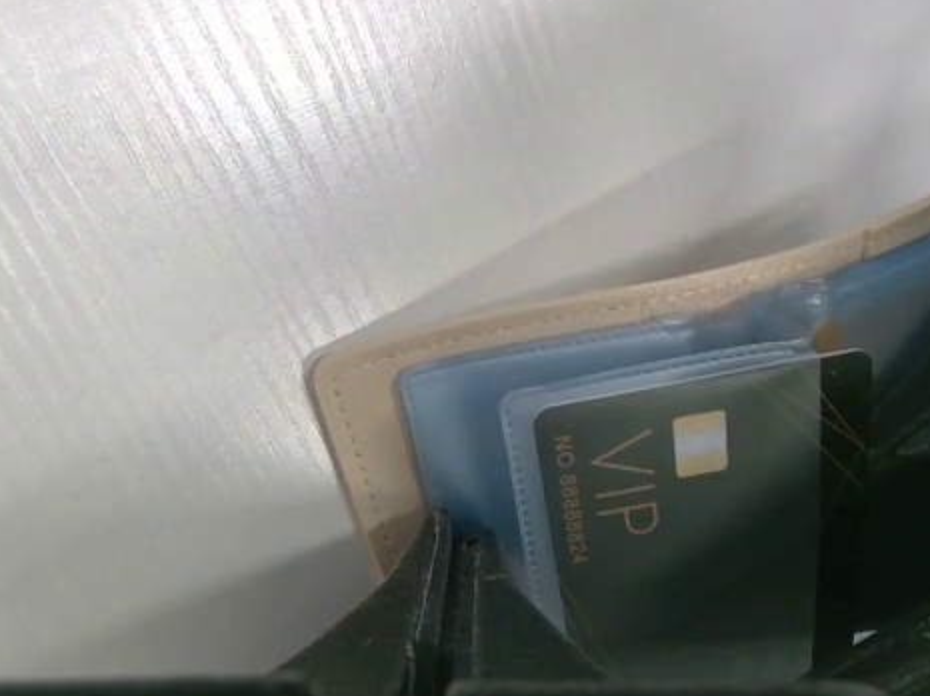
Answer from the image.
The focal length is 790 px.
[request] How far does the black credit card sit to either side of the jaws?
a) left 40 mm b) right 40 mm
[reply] b) right 40 mm
